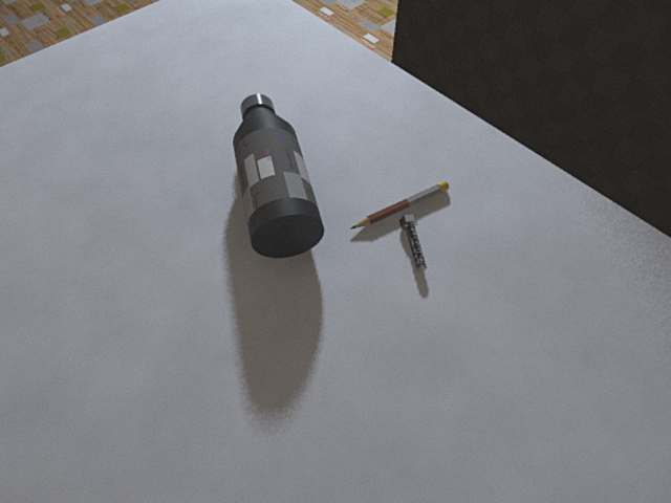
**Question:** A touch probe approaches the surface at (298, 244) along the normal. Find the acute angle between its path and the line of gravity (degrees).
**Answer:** 90

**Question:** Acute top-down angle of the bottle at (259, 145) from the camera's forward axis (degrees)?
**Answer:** 13

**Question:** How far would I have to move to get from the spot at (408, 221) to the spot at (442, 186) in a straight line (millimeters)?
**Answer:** 51

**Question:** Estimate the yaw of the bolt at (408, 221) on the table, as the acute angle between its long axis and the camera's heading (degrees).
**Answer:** 7

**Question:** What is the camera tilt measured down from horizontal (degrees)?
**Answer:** 59

